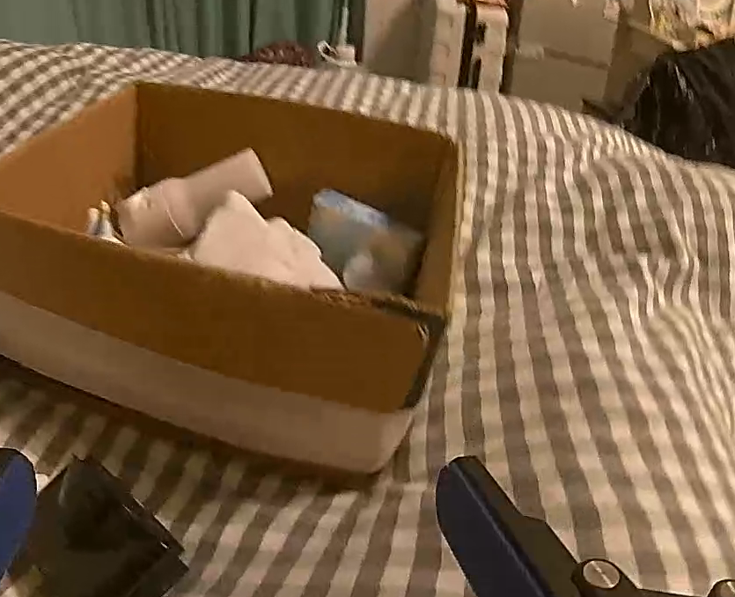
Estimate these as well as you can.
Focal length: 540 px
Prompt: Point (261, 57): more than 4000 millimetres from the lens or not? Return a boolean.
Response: false

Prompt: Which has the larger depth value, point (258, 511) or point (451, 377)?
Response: point (451, 377)

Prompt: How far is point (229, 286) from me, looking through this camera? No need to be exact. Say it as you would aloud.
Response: one hundred seventy-eight millimetres

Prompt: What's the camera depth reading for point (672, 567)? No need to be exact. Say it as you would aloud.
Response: one hundred forty-two millimetres

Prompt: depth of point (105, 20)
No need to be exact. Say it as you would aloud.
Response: one thousand five hundred sixty-nine millimetres

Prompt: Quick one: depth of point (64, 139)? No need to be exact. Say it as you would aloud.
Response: two hundred sixty millimetres

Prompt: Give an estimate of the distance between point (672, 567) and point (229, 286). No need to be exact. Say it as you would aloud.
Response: one hundred seventy-nine millimetres

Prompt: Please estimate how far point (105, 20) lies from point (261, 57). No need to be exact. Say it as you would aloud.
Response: seven hundred forty-four millimetres

